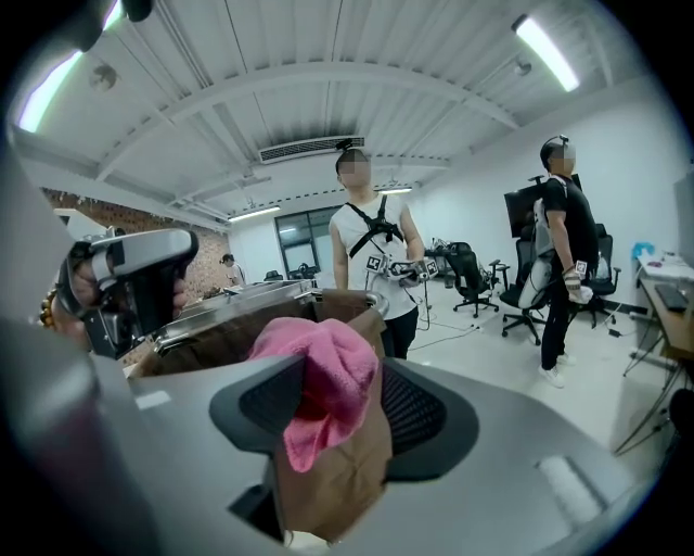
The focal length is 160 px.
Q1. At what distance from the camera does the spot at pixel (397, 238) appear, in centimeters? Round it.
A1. 80 centimeters

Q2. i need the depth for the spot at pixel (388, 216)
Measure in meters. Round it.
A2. 0.80 meters

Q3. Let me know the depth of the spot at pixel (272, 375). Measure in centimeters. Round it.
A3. 7 centimeters

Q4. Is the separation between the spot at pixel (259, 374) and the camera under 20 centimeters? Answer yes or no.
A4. yes

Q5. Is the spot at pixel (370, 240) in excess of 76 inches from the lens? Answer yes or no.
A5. no

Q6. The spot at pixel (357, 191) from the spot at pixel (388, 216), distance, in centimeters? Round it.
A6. 21 centimeters

